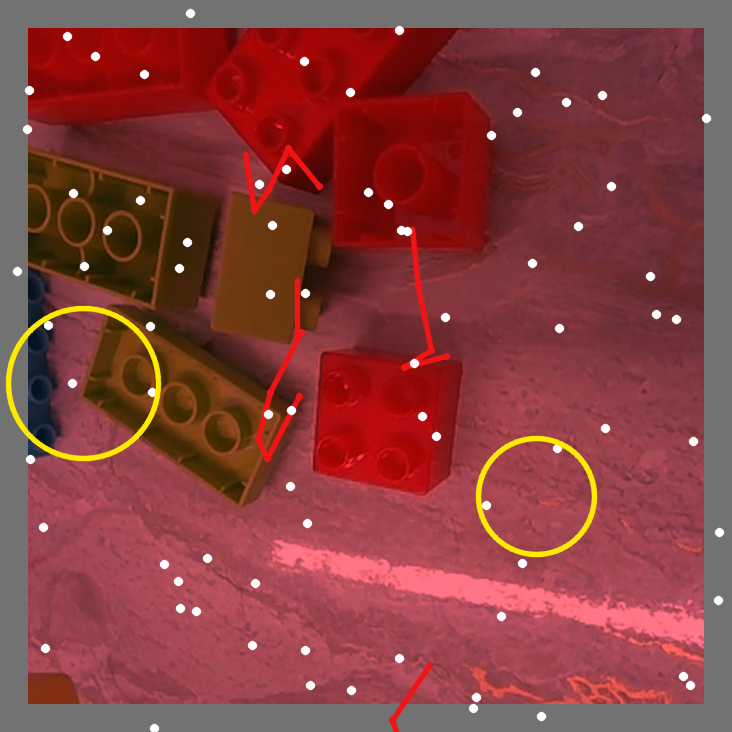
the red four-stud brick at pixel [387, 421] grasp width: 0.04 metres
